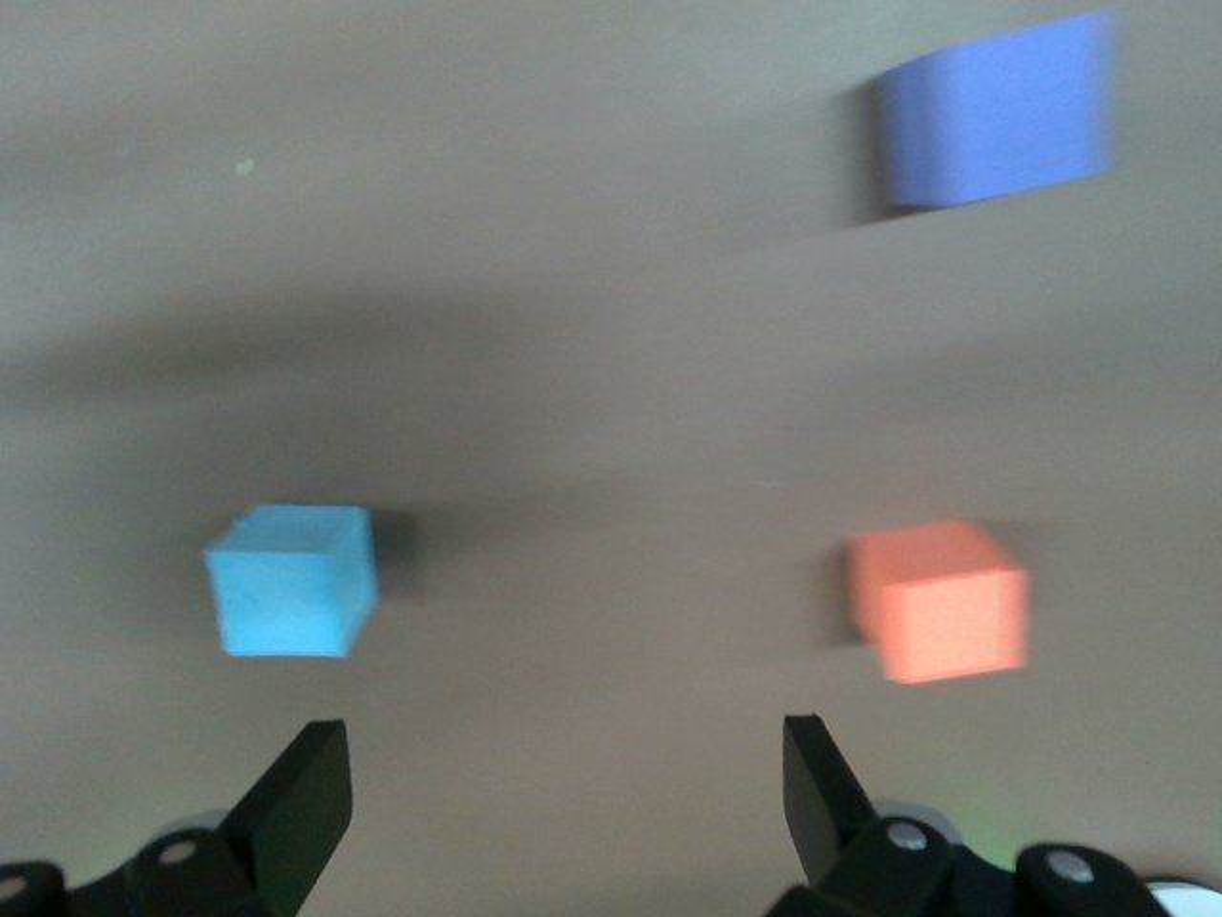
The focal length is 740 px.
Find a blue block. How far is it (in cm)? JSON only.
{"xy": [291, 579], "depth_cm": 36.7}
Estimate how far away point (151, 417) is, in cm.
39.7
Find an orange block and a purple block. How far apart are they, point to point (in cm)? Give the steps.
Orange block: pixel (940, 600), depth ≈ 37.7 cm
Purple block: pixel (997, 109), depth ≈ 29.0 cm
Gap across the image ≈ 21.1 cm
Depth gap = 37.7 − 29.0 = 8.7 cm
Distance = √(gap across the image² + depth gap²) = √(21.1² + 8.7²) = 22.8 cm
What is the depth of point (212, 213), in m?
0.36
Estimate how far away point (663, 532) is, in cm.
42.4
